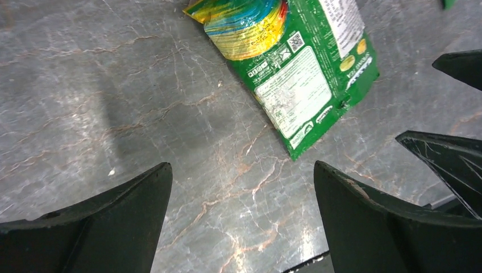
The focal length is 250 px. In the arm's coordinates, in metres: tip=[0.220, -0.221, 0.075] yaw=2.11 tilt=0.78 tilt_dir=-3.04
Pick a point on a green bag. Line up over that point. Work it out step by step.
Green bag: pixel (293, 44)
Going straight down, the gripper lands at: (212, 146)
Gap right in the picture ≈ 0.056 m
Gap up in the picture ≈ 0.081 m
Picture right, in the arm's axes = (cos(yaw), sin(yaw)) = (cos(2.11), sin(2.11)) = (-0.513, 0.858)
Picture up, in the arm's axes = (-sin(yaw), cos(yaw)) = (-0.858, -0.513)
Move = gap right · picture right + gap up · picture up = 0.056 · (-0.513, 0.858) + 0.081 · (-0.858, -0.513) = (-0.098, 0.006) m
Target = tip + move = (0.220, -0.221) + (-0.098, 0.006) = (0.122, -0.215) m
Length of the move = √((-0.098)² + 0.006²) = 0.098 m
Lined up before moving (within 0.02 m)? 0.098 ≥ 0.02, so no
